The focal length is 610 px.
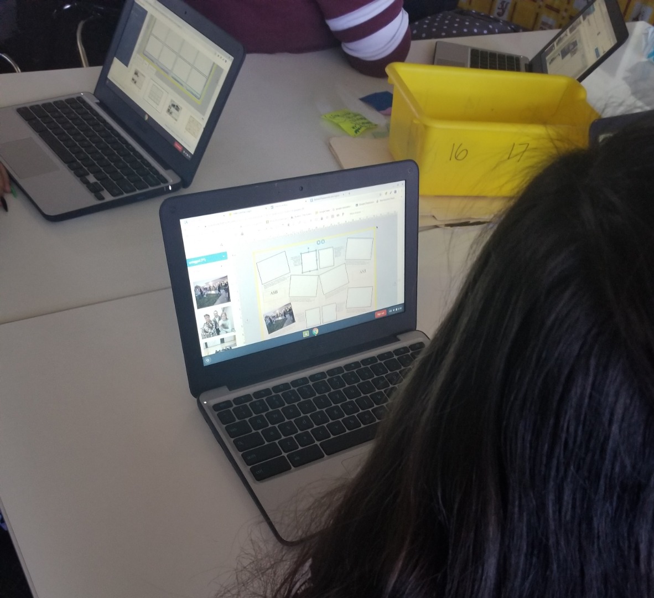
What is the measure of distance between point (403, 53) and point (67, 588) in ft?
3.83

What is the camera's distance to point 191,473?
609mm

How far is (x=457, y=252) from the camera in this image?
94 centimetres

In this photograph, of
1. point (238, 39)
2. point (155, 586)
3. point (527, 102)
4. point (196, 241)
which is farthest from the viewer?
point (238, 39)

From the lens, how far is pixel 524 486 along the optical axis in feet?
1.18

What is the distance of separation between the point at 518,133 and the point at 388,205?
0.33 meters

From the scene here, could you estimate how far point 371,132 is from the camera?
1156 mm

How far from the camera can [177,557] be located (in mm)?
541

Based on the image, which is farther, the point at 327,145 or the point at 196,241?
the point at 327,145

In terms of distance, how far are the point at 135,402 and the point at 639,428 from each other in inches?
20.2

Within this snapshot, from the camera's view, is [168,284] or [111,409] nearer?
[111,409]

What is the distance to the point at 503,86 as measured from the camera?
106 cm

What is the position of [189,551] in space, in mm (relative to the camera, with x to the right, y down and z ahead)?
(-123, 226, 545)

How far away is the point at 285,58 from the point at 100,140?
1.74 ft

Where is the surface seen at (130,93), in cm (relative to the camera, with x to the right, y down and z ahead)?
(-34, -35, 104)

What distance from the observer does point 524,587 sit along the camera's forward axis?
374 millimetres

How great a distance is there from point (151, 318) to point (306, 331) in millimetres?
206

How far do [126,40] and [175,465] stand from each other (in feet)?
2.52

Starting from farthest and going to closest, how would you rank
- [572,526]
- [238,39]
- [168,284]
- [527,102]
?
1. [238,39]
2. [527,102]
3. [168,284]
4. [572,526]

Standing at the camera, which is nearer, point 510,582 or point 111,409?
point 510,582

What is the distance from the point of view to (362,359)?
0.74 metres

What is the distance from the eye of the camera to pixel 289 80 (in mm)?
1290

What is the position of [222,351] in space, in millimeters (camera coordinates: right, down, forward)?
(-116, 58, 674)
